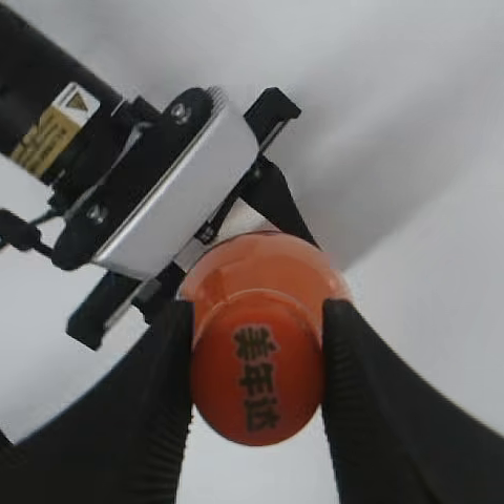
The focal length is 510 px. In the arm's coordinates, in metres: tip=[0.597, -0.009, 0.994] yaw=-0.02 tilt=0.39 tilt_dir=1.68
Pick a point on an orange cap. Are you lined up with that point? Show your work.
Orange cap: pixel (257, 340)
Where the gripper would land: (259, 340)
Offset right in the image ≈ 0.000 m
Offset up in the image ≈ 0.003 m
Image right, in the arm's axes = (cos(yaw), sin(yaw)) = (cos(-0.02), sin(-0.02)) = (1.000, -0.020)
Image up, in the arm's axes = (-sin(yaw), cos(yaw)) = (0.020, 1.000)
Move = offset right × image right + offset up × image up = 0.000 × (1.000, -0.020) + 0.003 × (0.020, 1.000) = (0.000, 0.003) m
Target = tip + move = (0.597, -0.009) + (0.000, 0.003) = (0.597, -0.006) m
Length of the move = √(0.000² + 0.003²) = 0.003 m
Lined up (within 0.02 m)? 0.003 < 0.02, so yes
